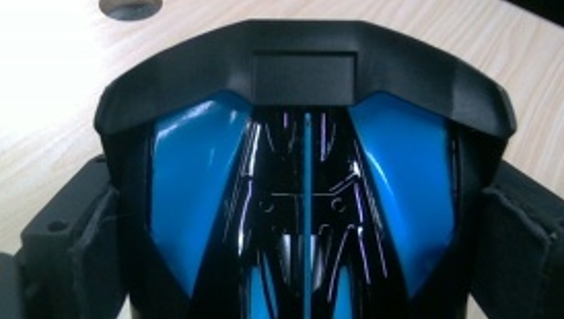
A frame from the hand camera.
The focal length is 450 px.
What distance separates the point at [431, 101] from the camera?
0.073 meters
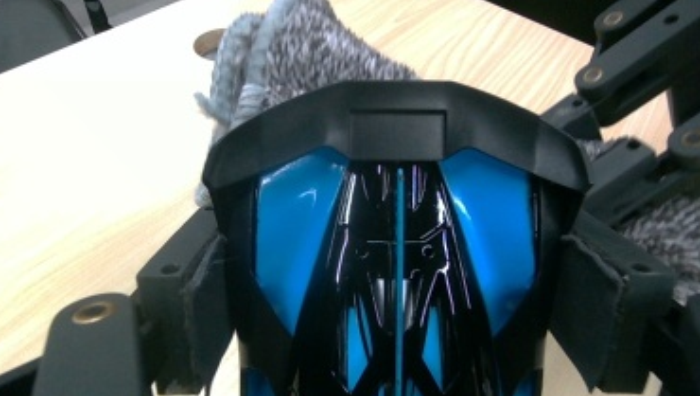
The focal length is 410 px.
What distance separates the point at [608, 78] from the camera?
0.117 meters
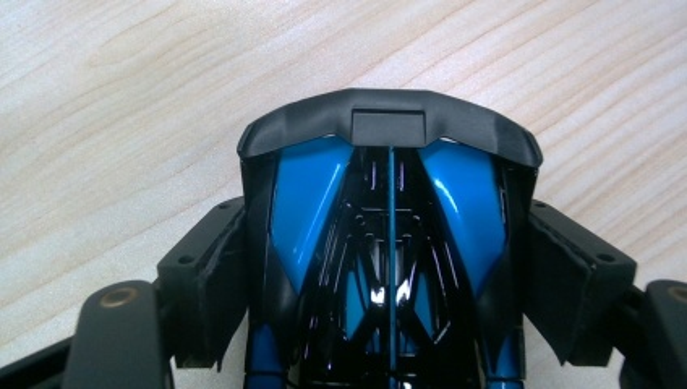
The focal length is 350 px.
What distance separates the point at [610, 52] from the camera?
0.127 meters
